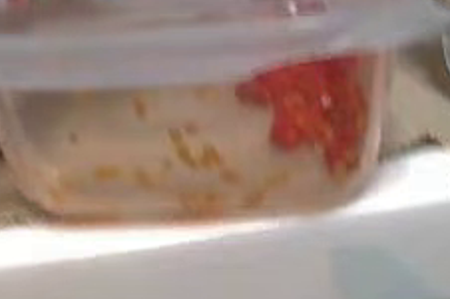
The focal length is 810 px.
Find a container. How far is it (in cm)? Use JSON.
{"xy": [206, 80], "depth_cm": 18.7}
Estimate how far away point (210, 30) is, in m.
0.185
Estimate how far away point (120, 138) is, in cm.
20.9
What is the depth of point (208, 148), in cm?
21.1
